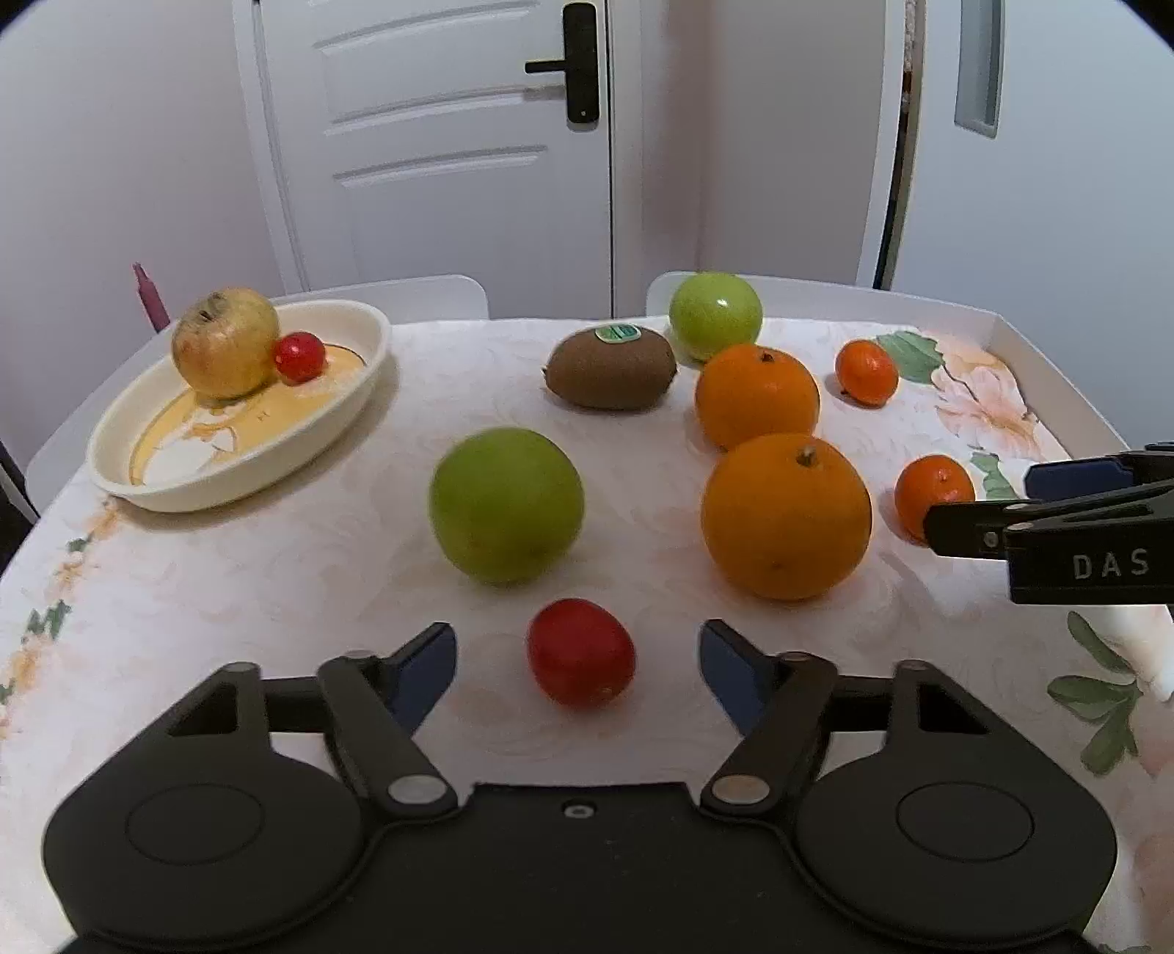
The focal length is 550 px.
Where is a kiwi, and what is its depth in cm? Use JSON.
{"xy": [610, 368], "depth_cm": 25.5}
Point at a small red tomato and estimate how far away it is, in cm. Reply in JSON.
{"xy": [580, 663], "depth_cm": 14.8}
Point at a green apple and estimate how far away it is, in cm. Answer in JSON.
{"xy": [507, 505], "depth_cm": 16.8}
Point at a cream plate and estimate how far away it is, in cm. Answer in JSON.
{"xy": [169, 490], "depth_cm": 19.2}
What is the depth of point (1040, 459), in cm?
24.1
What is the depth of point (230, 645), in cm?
17.4
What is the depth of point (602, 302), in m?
1.220
